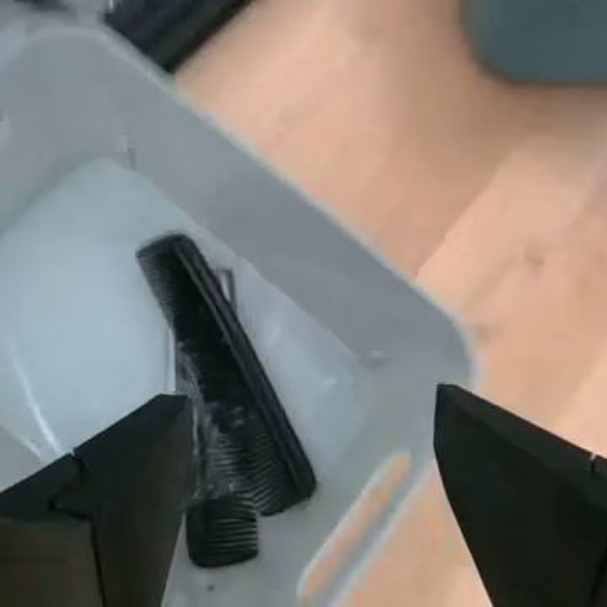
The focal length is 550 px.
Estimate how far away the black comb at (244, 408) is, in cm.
23.1
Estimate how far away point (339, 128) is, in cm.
27.5
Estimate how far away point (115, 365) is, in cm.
23.7
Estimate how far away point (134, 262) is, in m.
0.247
